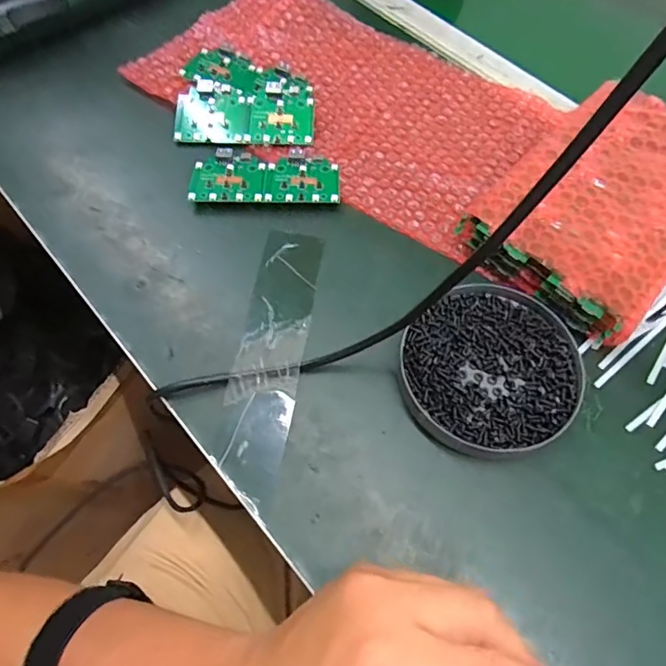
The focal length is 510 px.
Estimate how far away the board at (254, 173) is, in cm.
40.8
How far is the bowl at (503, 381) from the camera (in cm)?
33.0
